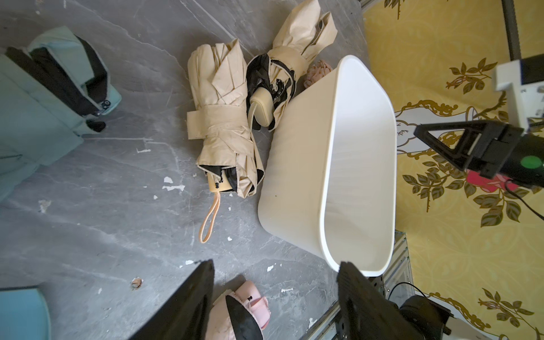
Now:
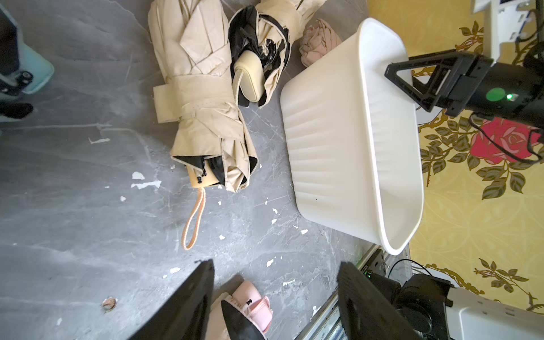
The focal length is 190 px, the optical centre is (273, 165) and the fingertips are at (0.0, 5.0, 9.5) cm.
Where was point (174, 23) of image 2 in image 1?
[208, 68]
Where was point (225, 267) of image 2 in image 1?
[231, 265]
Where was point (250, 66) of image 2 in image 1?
[263, 99]
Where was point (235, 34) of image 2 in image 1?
[252, 75]
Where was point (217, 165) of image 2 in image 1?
[232, 175]
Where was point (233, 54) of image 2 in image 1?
[249, 89]
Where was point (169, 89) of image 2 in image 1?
[199, 114]
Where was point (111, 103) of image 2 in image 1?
[154, 123]
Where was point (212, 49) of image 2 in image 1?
[234, 86]
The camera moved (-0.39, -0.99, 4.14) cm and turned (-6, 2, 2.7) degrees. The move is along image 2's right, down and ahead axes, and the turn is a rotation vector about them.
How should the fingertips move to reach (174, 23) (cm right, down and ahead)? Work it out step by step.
In image 1: (208, 68)
Lens distortion: small
With the camera's turn undone = (208, 68) rotated by (6, -2, -2.7) degrees = (191, 44)
Parallax in y = 44 - 23 = 21 px
Pixels from centre = 44 - 165 = -121 px
Depth = (focal length * move down - pixels from centre * move ahead) / parallax = (190 * (-0.99) - (-121) * 4.14) / 21 = (-188.1 - (-500.94)) / 21 = 312.84 / 21 = 14.9 cm
Right of the camera: about -7.8 cm
Down from the camera: about -10.4 cm
From the fingertips = (right, down, depth) - fingertips = (-7.8, -10.4, 14.9) - (0.0, 5.0, 9.5) = (-7.8, -15.4, 5.4) cm
Would the fingertips close on that exact spot? no
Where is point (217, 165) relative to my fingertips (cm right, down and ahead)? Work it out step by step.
In image 1: (232, 175)
Lens distortion: small
With the camera's turn undone = (232, 175) rotated by (6, -2, -2.7) degrees = (225, 157)
Parallax in x = 225 - 217 = 8 px, too small to triangulate
Depth: about 17.2 cm
Right of the camera = (x - centre x) * depth / focal length = (217 - 273) * 17.2 / 190 = -5.1 cm
Down from the camera = (y - centre y) * depth / focal length = (165 - 165) * 17.2 / 190 = 0.0 cm
From the fingertips = (right, down, depth) - fingertips = (-5.1, 0.0, 17.2) - (0.0, 5.0, 9.5) = (-5.1, -5.0, 7.7) cm
Would the fingertips close on that exact spot? no
